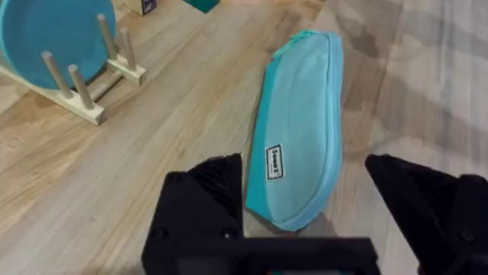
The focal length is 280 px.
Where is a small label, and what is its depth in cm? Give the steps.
Pixel: (275, 170)
Opposite edges: (274, 146), (275, 179)
Span in the image = sqrt((275 - 274)^2 + (179 - 146)^2) = 33 px
Real span ≈ 3.2 cm
Distance = focal length * real span / span in the image = 280 * 3.2 / 33 = 27.2 cm
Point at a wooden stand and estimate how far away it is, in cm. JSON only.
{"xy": [77, 101], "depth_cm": 28.0}
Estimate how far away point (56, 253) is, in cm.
22.7
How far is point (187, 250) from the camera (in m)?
0.096
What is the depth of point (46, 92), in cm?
28.3
